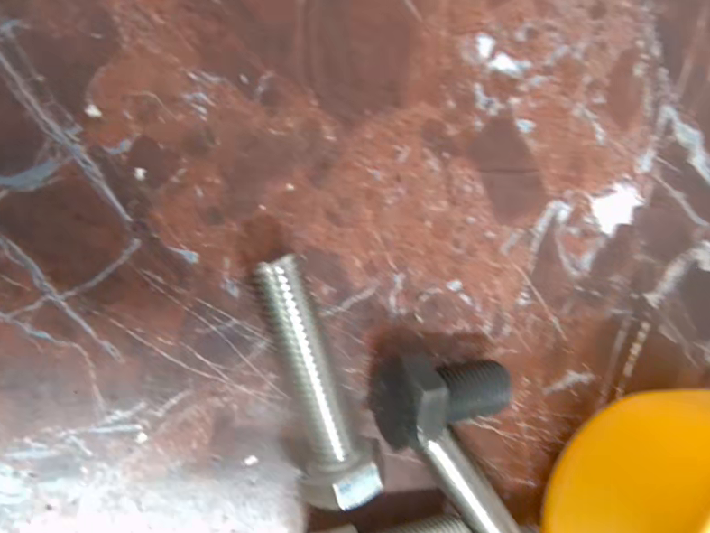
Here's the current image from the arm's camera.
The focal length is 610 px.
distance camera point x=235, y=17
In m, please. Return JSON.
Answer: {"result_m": 0.150}
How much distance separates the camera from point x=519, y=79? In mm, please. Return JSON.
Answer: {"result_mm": 186}
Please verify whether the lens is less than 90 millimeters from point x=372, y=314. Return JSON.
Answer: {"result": false}
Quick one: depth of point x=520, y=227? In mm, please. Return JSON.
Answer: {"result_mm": 194}
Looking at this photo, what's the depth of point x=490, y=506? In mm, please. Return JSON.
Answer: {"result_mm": 187}
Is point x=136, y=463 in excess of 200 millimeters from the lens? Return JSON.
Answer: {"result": false}
